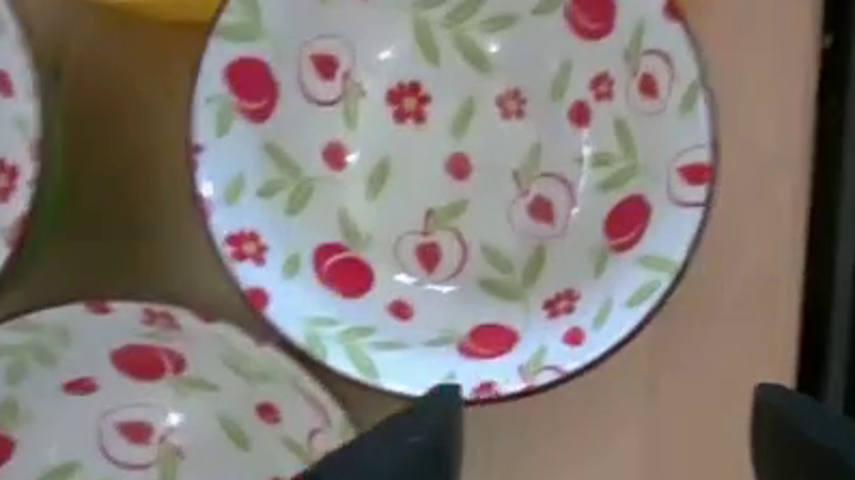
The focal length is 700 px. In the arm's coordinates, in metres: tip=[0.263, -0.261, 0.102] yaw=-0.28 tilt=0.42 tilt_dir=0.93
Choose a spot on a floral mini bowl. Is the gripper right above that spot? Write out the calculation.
Floral mini bowl: at (110, 420)
Where the gripper would land: (524, 379)
Gap right in the image ≈ -0.109 m
Gap up in the image ≈ -0.012 m
Image right, in the arm's axes = (cos(yaw), sin(yaw)) = (cos(-0.28), sin(-0.28)) = (0.961, -0.276)
Image up, in the arm's axes = (-sin(yaw), cos(yaw)) = (0.276, 0.961)
Move = gap right × image right + gap up × image up = -0.109 × (0.961, -0.276) + (-0.012) × (0.276, 0.961) = (-0.108, 0.019) m
New position = tip + move = (0.263, -0.261) + (-0.108, 0.019) = (0.155, -0.242) m
Distance to move = √((-0.108)² + 0.019²) = 0.110 m
Lined up (within 0.02 m)? 0.110 ≥ 0.02, so no
